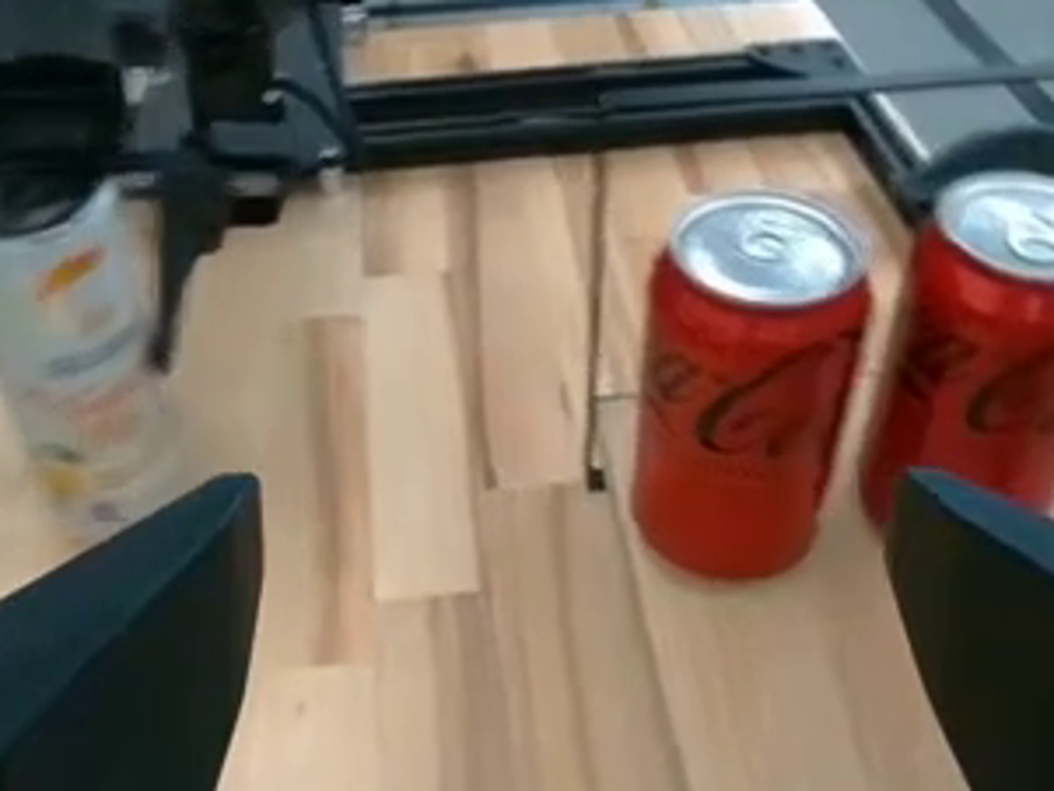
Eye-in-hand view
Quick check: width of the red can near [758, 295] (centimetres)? 5.9 centimetres.
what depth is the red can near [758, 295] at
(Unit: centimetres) 30.9 centimetres.
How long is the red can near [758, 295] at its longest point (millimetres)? 125 millimetres.
